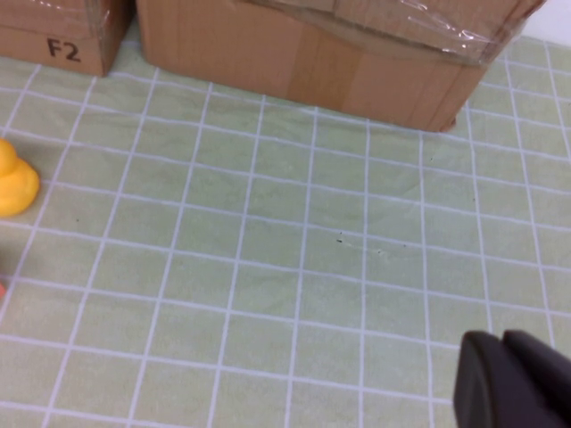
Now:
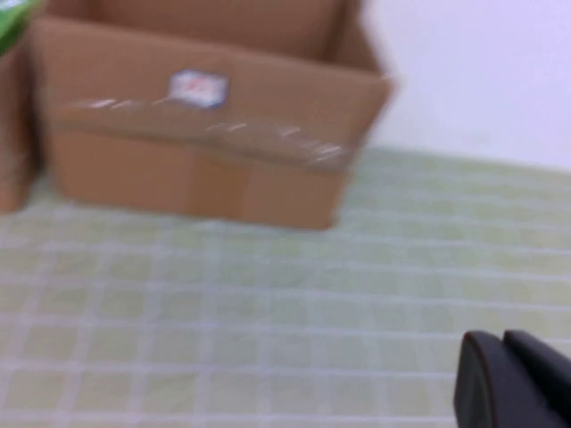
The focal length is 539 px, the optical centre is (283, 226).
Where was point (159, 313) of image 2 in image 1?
[253, 206]
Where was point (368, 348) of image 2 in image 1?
[480, 271]
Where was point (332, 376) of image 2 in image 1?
[436, 297]
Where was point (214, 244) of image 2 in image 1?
[315, 135]
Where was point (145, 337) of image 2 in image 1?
[238, 231]
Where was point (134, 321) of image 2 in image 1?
[226, 212]
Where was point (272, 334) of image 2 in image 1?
[373, 244]
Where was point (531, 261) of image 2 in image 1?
out of view
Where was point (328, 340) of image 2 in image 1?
[435, 257]
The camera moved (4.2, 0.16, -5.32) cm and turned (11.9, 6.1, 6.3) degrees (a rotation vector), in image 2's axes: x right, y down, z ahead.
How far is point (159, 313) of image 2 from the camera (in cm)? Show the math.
Same point in image 1: (253, 206)
Lens distortion: small
Corrected for the turn = (253, 206) rotated by (-11.9, -6.1, -6.3) degrees = (198, 326)
Parallax in x = 198 − 159 = 39 px
Pixels from centre = 198 − 283 = -85 px
Depth = (focal length × move right − pixels from centre × move ahead) ÷ parallax = (539 × 4.2 − (-85) × (-5.32)) ÷ 39 = (2263.8 − 452.2) ÷ 39 = 1811.6 ÷ 39 = 46.5 cm
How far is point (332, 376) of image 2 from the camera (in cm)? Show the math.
Same point in image 1: (436, 297)
Lens distortion: small
Corrected for the turn = (436, 297) rotated by (-11.9, -6.1, -6.3) degrees = (394, 397)
Parallax in x = 394 − 332 = 62 px
Pixels from centre = 394 − 283 = 111 px
Depth = (focal length × move right − pixels from centre × move ahead) ÷ parallax = (539 × 4.2 − 111 × (-5.32)) ÷ 62 = (2263.8 − (-590.52)) ÷ 62 = 2854.32 ÷ 62 = 46.0 cm
